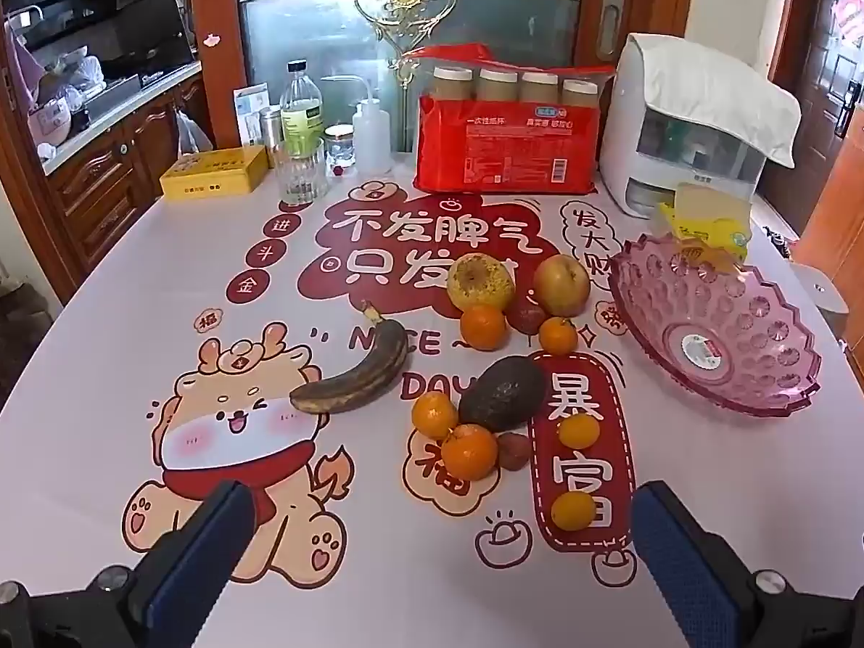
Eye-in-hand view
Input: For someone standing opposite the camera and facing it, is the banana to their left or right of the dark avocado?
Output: right
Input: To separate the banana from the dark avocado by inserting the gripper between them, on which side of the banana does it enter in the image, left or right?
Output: right
